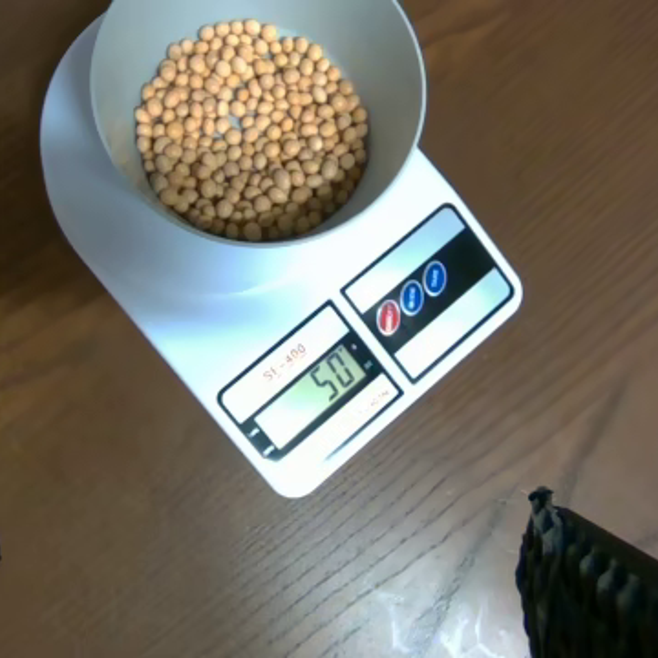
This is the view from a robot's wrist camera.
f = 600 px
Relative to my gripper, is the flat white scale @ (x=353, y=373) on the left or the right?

Right

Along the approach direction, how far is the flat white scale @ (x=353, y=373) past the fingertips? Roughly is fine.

16 cm

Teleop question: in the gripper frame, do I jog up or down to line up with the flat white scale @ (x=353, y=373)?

Down

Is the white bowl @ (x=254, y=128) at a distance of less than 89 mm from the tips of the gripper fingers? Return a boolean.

False

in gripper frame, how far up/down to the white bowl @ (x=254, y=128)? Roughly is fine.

4 cm up

